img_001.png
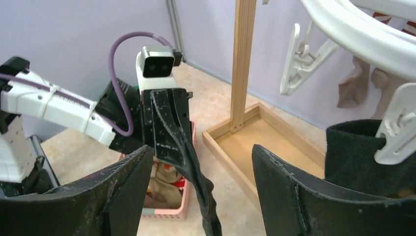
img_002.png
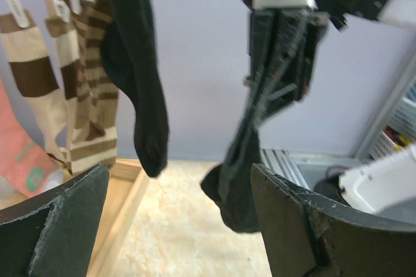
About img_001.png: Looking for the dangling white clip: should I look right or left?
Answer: right
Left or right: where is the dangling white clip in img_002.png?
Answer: left
